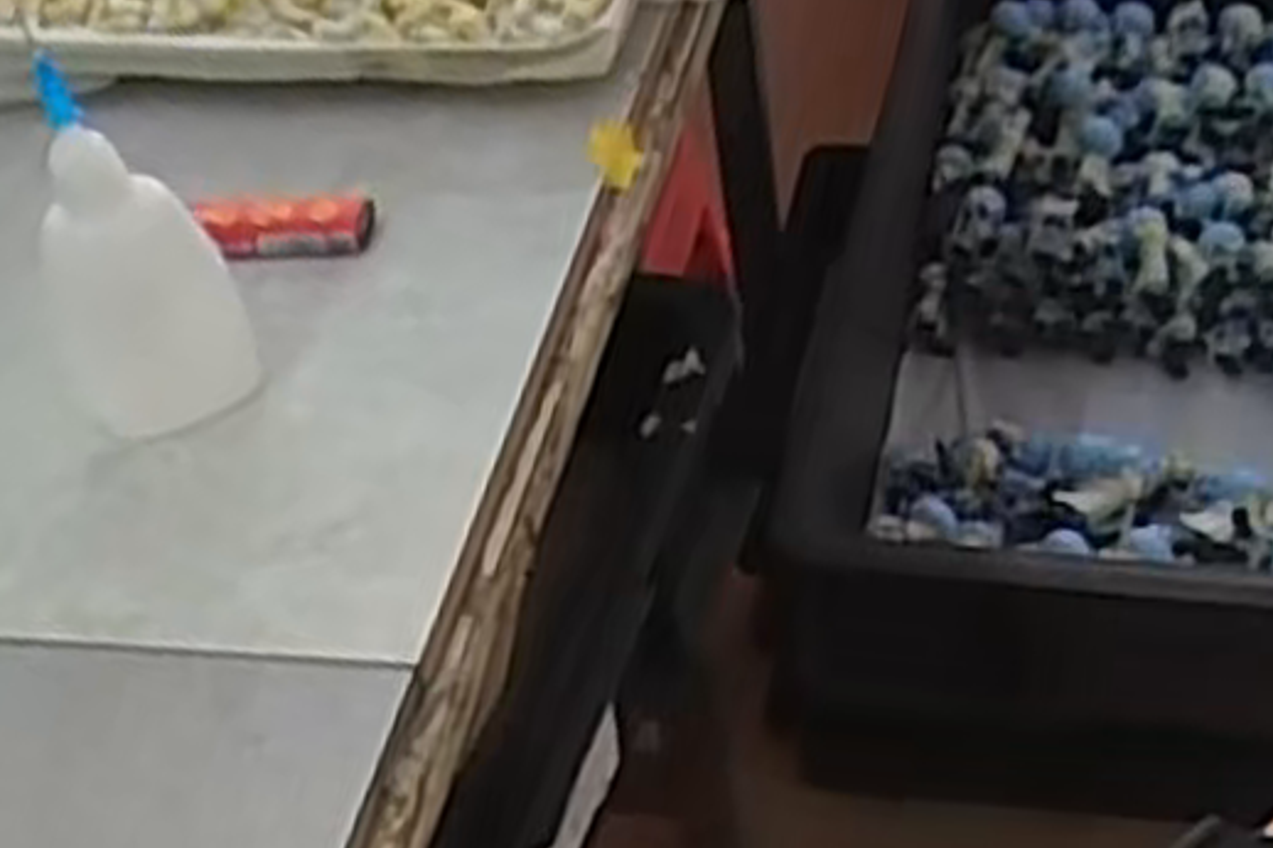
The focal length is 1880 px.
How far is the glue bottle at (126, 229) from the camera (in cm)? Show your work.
Edges: (33, 50), (217, 416)
Real span ≈ 10.1 cm
Span in pixels = √((217 − 33)² + (416 − 50)²) = 410 px
Depth = focal length × real span ÷ span in pixels = 1880 × 10.1 ÷ 410 = 46.3 cm
